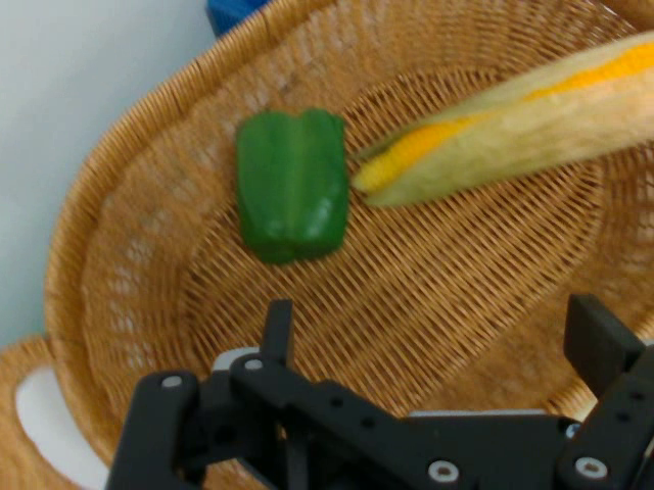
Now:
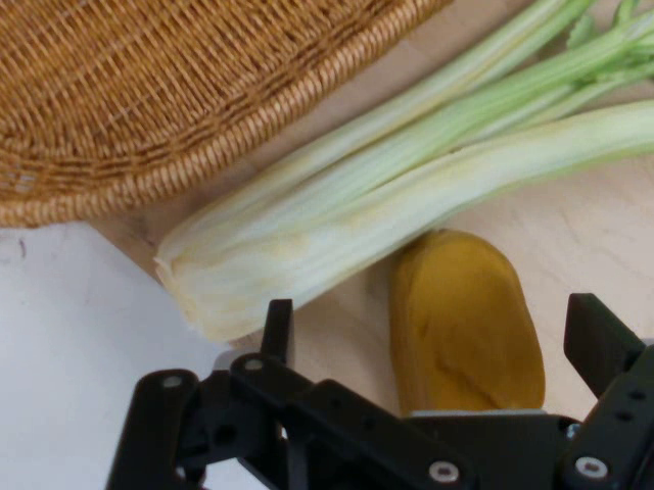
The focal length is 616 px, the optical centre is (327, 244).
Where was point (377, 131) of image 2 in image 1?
hidden
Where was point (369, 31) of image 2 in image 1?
hidden
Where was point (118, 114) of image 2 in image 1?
hidden
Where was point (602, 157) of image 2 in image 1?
out of view
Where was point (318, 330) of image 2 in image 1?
out of view
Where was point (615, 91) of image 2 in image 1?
out of view
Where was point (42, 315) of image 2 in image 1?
out of view
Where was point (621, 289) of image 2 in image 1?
out of view
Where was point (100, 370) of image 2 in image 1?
out of view
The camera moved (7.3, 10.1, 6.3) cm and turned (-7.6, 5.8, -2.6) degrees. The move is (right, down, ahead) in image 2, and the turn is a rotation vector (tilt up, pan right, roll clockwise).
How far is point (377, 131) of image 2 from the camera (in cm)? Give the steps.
Same point in image 1: hidden, so can't triangulate
Depth ≈ 25.5 cm
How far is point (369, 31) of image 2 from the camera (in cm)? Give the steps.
Same point in image 1: hidden, so can't triangulate
Depth ≈ 24.4 cm
